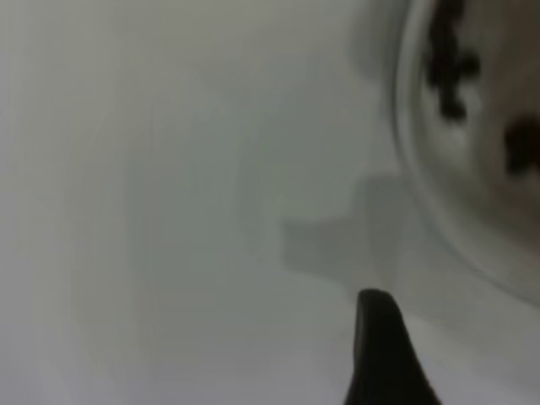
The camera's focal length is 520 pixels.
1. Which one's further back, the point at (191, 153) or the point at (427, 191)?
Given the point at (191, 153) and the point at (427, 191), the farther one from the lens is the point at (191, 153).
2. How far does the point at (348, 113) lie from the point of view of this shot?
The range from the camera to the point at (348, 113) is 7.6 inches.
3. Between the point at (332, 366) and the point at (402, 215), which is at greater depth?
Between the point at (332, 366) and the point at (402, 215), the one lying at greater depth is the point at (332, 366).
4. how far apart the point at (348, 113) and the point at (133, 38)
The point at (348, 113) and the point at (133, 38) are 3.8 inches apart.
